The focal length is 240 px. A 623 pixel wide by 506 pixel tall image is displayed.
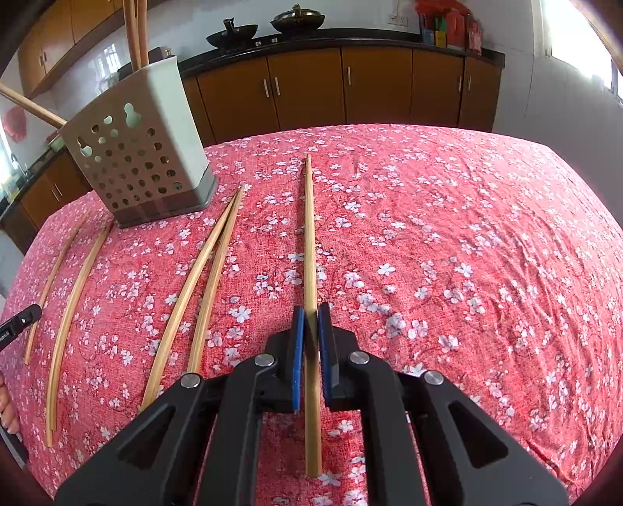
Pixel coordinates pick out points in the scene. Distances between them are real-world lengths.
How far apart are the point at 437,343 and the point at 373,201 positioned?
12.4 centimetres

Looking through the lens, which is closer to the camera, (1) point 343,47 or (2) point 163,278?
(2) point 163,278

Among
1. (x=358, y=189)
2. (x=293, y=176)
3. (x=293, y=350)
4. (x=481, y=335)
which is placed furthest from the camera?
(x=293, y=176)

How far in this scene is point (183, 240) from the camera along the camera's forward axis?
0.609 ft

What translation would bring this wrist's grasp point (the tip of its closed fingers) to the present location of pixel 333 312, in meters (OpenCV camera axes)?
(0.011, -0.003, 0.004)

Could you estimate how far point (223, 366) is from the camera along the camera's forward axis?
0.12 meters

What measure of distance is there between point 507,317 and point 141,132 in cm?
29.6

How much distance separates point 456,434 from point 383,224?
151mm

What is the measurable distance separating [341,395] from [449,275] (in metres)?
0.11

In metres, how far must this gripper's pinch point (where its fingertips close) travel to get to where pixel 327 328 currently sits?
0.03

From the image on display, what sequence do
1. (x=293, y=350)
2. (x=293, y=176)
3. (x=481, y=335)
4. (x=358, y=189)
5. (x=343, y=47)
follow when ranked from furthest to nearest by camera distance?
(x=343, y=47) > (x=293, y=176) > (x=358, y=189) > (x=481, y=335) > (x=293, y=350)

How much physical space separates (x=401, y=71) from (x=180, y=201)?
1.40 metres

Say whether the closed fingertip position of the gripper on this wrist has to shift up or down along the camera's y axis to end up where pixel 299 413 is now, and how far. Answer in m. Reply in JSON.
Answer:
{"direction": "down", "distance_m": 0.041}

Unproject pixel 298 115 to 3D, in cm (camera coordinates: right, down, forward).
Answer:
(-7.2, -76.4, 117.5)

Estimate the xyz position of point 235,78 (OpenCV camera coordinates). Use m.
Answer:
(-0.388, -0.897, 0.955)

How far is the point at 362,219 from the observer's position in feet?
0.59

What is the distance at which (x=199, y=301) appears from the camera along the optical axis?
0.14m

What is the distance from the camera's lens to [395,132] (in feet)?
0.94

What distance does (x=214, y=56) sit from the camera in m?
1.14

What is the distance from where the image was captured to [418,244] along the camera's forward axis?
157 millimetres

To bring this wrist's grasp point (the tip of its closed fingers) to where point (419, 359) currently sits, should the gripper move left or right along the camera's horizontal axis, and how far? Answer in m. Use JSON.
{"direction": "right", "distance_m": 0.056}

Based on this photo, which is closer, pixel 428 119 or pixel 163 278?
pixel 163 278

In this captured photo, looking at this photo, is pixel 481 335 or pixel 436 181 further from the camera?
pixel 436 181

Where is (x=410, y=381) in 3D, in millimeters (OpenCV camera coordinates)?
(35, 45, 70)

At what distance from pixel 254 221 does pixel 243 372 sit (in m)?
0.14

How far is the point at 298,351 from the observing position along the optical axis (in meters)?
0.09

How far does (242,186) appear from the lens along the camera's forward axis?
21.8 cm
